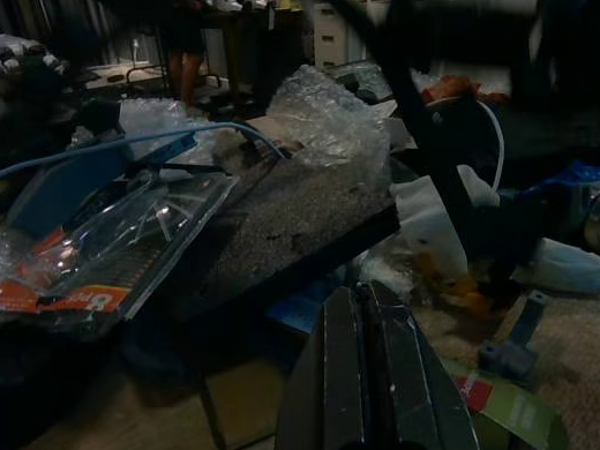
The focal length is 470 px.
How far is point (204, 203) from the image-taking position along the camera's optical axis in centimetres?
28.6

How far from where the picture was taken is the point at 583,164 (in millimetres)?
365

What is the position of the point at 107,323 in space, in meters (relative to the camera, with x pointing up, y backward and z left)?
(-0.045, -0.222, 0.088)

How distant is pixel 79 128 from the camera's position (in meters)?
0.364

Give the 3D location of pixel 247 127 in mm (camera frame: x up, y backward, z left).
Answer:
(80, -393, 42)

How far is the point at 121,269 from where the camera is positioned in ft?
0.812

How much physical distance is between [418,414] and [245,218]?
244mm

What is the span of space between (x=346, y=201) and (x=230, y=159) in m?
0.145

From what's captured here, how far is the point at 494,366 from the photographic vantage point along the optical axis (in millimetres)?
245

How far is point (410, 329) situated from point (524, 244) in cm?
22.1

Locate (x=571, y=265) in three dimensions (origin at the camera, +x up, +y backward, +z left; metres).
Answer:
(-0.027, -0.298, -0.177)

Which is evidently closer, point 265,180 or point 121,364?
point 121,364

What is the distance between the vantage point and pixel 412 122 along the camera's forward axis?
9.81 inches

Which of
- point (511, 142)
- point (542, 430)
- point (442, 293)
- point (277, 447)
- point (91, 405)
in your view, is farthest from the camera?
point (511, 142)

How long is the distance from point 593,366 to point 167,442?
22.6 cm

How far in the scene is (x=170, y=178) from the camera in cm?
32.4

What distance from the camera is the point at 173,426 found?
236mm

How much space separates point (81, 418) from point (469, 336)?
219mm

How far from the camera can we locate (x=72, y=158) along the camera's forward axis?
32.3 centimetres

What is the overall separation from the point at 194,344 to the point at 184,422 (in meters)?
0.040

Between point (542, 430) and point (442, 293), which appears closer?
point (542, 430)

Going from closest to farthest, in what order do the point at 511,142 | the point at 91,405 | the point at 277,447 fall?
the point at 277,447 < the point at 91,405 < the point at 511,142

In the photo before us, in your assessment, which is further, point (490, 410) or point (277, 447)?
point (490, 410)
